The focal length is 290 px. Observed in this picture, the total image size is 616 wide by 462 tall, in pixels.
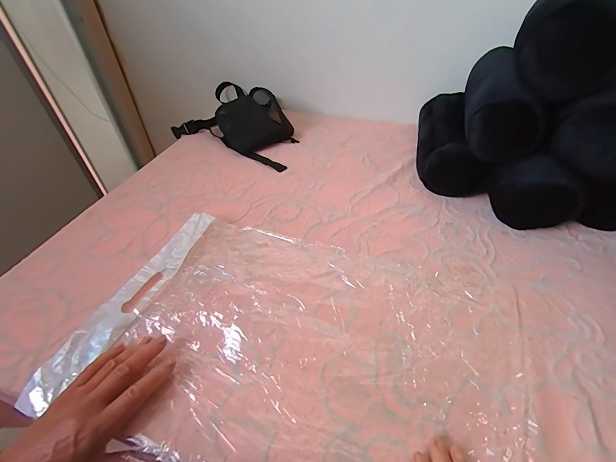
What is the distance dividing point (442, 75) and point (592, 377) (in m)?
0.88

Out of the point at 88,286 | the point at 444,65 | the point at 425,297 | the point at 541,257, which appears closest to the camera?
the point at 425,297

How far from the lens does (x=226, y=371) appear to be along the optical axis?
0.33 m

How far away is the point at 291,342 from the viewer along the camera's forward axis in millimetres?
348

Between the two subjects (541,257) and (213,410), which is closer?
(213,410)

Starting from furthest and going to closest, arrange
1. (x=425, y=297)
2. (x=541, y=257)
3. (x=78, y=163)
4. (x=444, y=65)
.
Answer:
(x=78, y=163)
(x=444, y=65)
(x=541, y=257)
(x=425, y=297)

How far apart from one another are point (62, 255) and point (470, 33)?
1.11 m

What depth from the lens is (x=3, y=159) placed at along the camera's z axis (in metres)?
0.71

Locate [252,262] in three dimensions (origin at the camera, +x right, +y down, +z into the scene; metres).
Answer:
(-0.079, 0.045, 0.413)

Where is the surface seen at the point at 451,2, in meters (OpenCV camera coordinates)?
(0.396, -0.632, 0.800)

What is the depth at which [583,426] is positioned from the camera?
0.29 m

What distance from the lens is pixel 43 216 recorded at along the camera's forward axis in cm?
87.8

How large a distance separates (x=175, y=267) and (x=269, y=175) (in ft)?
0.90

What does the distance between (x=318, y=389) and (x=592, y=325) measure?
14.27 inches

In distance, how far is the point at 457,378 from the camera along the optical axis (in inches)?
12.00

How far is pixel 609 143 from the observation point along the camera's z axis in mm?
390

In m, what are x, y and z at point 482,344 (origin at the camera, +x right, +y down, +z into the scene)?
(0.212, 0.137, 0.351)

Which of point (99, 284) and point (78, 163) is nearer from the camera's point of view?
point (99, 284)

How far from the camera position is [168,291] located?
391 millimetres

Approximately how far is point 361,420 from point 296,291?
159mm

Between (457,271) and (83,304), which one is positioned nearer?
(83,304)

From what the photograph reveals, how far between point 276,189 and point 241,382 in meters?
0.35

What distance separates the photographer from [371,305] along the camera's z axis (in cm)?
36.0
